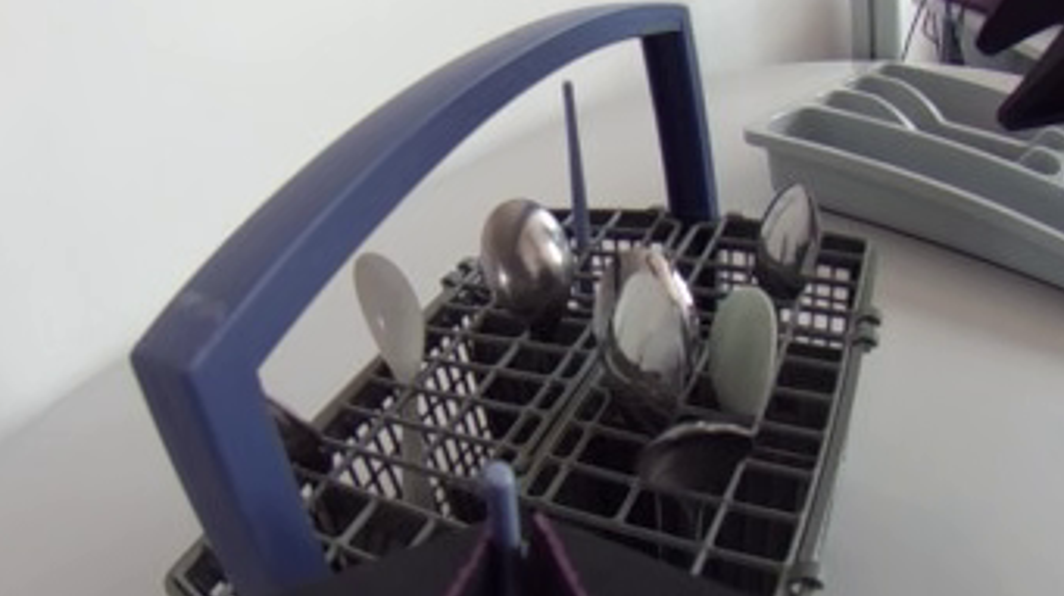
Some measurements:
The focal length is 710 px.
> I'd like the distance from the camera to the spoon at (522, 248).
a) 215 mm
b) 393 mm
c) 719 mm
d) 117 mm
a
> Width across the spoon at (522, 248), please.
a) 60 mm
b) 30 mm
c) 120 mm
b
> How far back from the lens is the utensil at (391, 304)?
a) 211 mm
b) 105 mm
a
